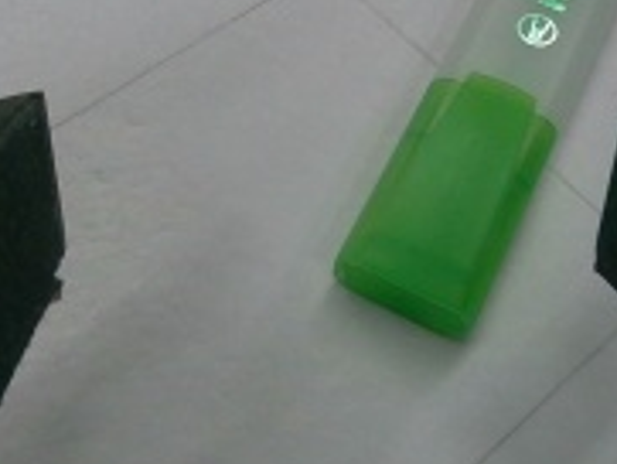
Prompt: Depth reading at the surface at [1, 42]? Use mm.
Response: about 149 millimetres

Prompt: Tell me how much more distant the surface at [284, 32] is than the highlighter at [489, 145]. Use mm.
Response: about 25 millimetres

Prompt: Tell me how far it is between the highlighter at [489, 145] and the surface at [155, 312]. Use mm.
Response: about 63 millimetres

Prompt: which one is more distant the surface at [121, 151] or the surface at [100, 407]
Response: the surface at [121, 151]

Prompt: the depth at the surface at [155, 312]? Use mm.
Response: about 125 millimetres

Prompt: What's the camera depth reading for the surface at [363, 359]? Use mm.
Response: about 123 millimetres

